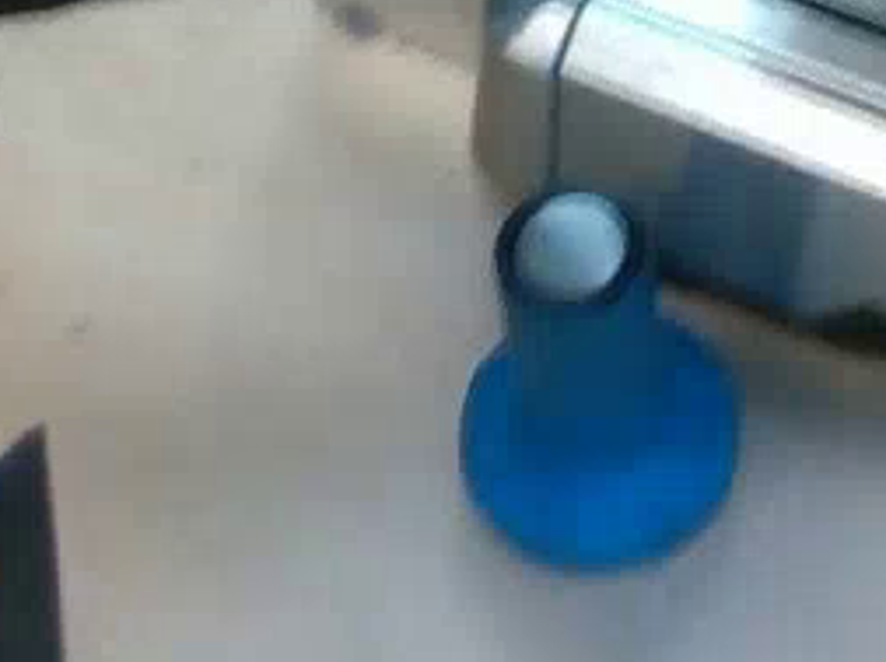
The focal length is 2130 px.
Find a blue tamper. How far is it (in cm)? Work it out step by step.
Pixel: (600, 411)
Edge pixels: (483, 361), (734, 410)
Apparent size = sqrt((734 - 483)^2 + (410 - 361)^2) = 256 px
Real size ≈ 4.6 cm
Distance from the camera = focal length * real size / apparent size = 2130 * 4.6 / 256 = 38.3 cm
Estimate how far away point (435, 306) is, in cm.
41.3
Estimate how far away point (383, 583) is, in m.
0.38
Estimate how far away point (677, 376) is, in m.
0.38
